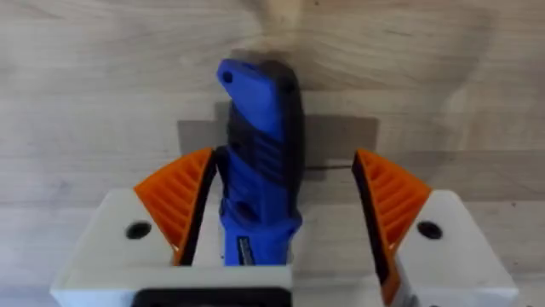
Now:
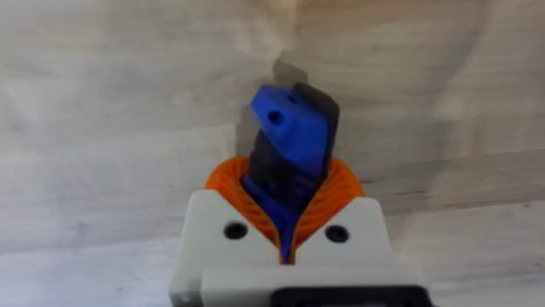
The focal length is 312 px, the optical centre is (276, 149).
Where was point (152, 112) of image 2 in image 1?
[156, 70]
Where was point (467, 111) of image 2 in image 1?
[470, 104]
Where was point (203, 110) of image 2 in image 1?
[210, 74]
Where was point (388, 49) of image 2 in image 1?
[403, 31]
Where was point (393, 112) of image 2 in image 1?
[399, 98]
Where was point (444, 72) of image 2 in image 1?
[453, 61]
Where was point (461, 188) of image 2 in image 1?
[454, 183]
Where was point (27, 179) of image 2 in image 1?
[13, 130]
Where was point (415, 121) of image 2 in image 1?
[418, 109]
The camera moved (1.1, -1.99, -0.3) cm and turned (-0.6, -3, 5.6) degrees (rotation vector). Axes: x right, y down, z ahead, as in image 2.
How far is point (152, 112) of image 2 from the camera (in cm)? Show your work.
In image 1: (156, 70)
Lens distortion: small
Corrected for the turn = (156, 70) rotated by (0.6, 3, -5.6) degrees = (167, 79)
Shift in y = 79 - 112 = -33 px
Pixels from centre = 79 - 149 = -70 px
Depth = (focal length * move down - pixels from centre * move ahead) / shift = (312 * (-1.99) - (-70) * (-0.3)) / (-33) = (-620.88 - 21) / (-33) = -641.88 / (-33) = 19.5 cm
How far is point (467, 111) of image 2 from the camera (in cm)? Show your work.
In image 1: (470, 104)
Lens distortion: small
Corrected for the turn = (470, 104) rotated by (0.6, 3, -5.6) degrees = (488, 79)
Shift in y = 79 - 111 = -32 px
Pixels from centre = 79 - 149 = -70 px
Depth = (focal length * move down - pixels from centre * move ahead) / shift = (312 * (-1.99) - (-70) * (-0.3)) / (-32) = (-620.88 - 21) / (-32) = -641.88 / (-32) = 20.1 cm
